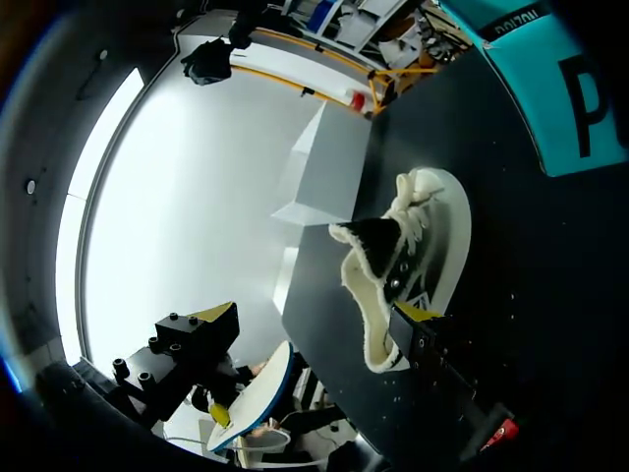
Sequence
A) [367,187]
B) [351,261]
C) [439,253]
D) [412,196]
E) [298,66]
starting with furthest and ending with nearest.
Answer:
[298,66], [367,187], [351,261], [412,196], [439,253]

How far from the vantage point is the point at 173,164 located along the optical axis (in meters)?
1.325

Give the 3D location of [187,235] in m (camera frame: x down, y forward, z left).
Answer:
(0.014, 1.376, 0.987)

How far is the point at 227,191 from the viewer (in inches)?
58.34

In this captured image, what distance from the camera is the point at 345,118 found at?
0.474 metres

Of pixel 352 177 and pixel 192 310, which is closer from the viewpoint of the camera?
pixel 352 177

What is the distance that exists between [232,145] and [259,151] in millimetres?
241

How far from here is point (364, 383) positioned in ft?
0.866

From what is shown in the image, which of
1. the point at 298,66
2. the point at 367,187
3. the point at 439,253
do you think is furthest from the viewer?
the point at 298,66

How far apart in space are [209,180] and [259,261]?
0.751m

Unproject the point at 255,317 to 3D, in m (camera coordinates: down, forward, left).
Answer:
(0.679, 1.547, 0.497)

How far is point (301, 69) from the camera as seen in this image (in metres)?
1.637

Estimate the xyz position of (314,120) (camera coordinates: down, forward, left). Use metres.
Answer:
(-0.333, 0.550, 0.004)

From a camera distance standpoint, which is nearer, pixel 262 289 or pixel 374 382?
pixel 374 382

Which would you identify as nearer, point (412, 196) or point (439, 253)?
point (439, 253)

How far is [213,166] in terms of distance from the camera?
4.731 ft

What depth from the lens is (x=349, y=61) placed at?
1439mm

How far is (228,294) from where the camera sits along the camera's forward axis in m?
1.477

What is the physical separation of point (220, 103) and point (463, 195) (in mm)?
1947

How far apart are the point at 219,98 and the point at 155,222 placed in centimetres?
120.0

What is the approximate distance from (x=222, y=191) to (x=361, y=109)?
1.603m

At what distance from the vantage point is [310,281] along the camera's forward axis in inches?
23.88

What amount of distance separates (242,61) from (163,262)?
208.2 cm
